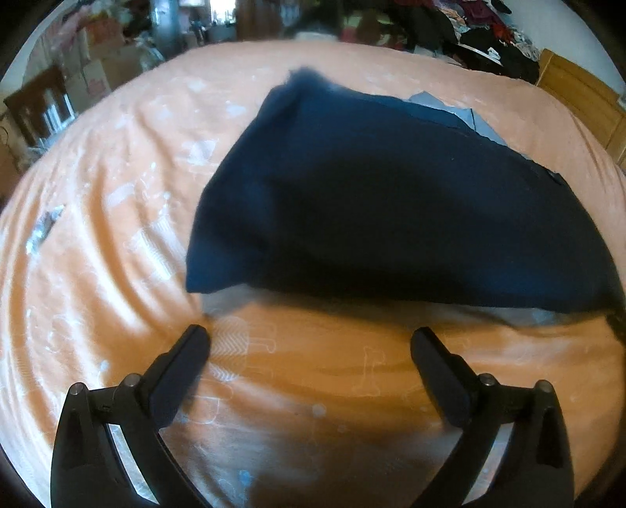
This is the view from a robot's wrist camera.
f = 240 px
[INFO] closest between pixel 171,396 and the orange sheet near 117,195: Pixel 171,396
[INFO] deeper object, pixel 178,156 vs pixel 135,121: Pixel 135,121
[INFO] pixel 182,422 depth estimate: 7 cm
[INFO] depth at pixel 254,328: 10 cm
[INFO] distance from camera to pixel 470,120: 28 cm
